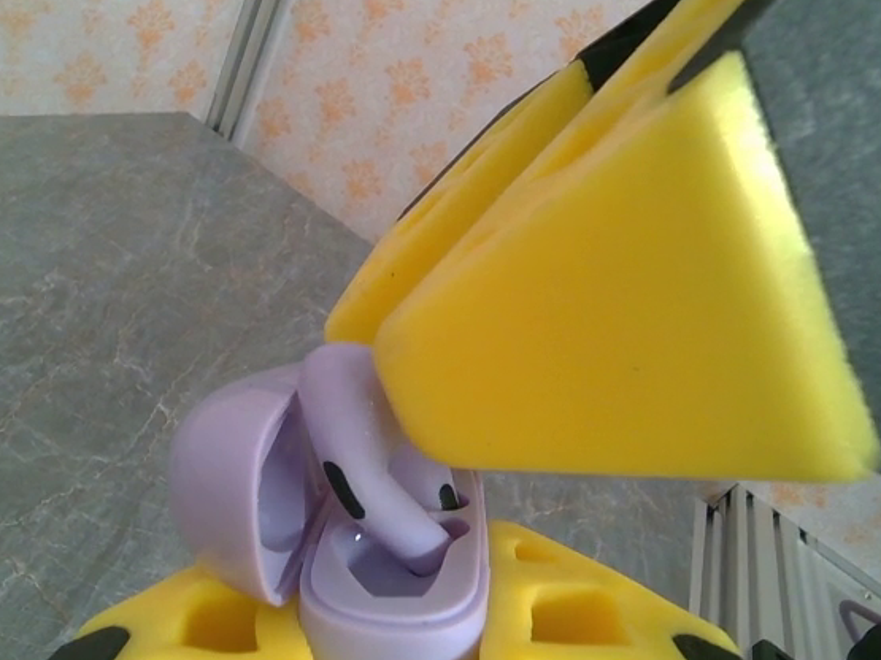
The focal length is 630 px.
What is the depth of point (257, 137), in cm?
79.6
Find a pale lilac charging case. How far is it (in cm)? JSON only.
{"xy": [391, 633], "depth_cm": 5.8}
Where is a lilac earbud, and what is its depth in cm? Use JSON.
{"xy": [373, 470], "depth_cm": 7.0}
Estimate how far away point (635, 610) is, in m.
0.064
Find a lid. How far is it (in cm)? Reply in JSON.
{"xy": [246, 491], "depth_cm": 5.9}
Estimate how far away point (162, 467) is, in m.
0.348
